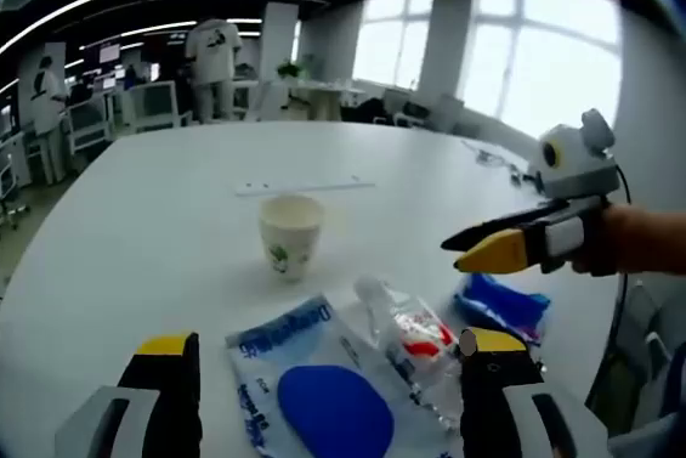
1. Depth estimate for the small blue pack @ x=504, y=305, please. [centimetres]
around 24.5 centimetres
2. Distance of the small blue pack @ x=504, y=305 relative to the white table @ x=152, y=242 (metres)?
around 0.473 metres
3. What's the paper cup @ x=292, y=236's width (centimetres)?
around 5.7 centimetres
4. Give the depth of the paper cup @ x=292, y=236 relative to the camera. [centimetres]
around 24.6 centimetres
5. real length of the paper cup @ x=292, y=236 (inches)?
around 3.8 inches
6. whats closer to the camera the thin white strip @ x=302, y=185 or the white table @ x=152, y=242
the white table
